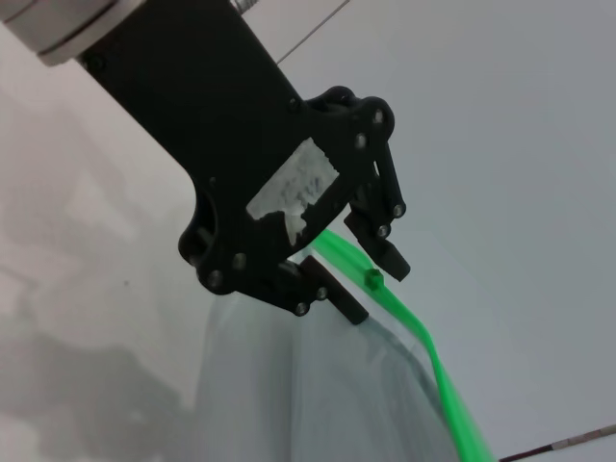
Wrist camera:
Prompt: At what distance from the camera does point (295, 50) appear? Reply in plain English.
Response: From the viewpoint of this photo, point (295, 50) is 0.597 metres away.

Prompt: Estimate the extra distance from the camera to point (525, 63) compared with point (28, 64). Reply in plain English.
Response: Point (525, 63) sits deeper in the scene than point (28, 64), by 0.078 metres.

Prompt: Which of point (526, 286) and point (80, 166) is at the greater distance from the camera? Reply in plain English.
Response: Given point (526, 286) and point (80, 166), the farther one from the lens is point (526, 286).

Prompt: Estimate how far from the lens point (468, 309) is. Reply in plain English.
Response: Point (468, 309) has a depth from the camera of 0.438 metres.

Prompt: Determine whether point (84, 266) is located at a distance greater than 0.5 metres from the camera. (yes/no)
Response: No

